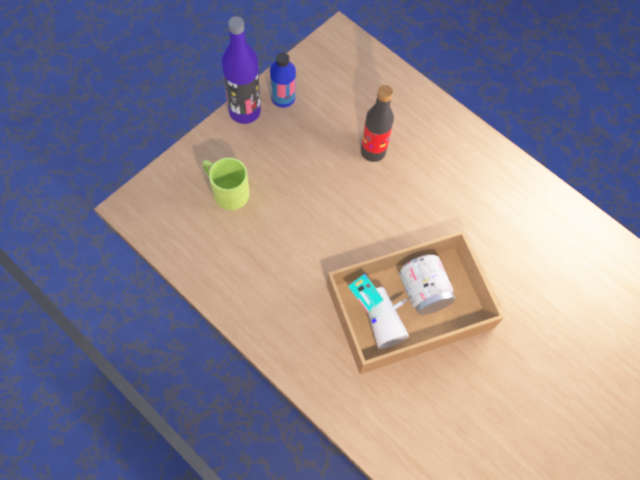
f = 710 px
(1) What depth does the camera see the mug near x=228, y=178 at in centimetres?
Solution: around 160 cm
(2) Between pixel x=111, y=244 and the cup near x=387, y=323, which is further from where the shot was taken?
Solution: pixel x=111, y=244
(3) Compute the depth of pixel x=40, y=206 in camera coordinates. I need it in centimetres.
Solution: around 239 cm
(4) How far off is pixel x=278, y=74 from whoever took this picture in centimetres?
Solution: around 159 cm
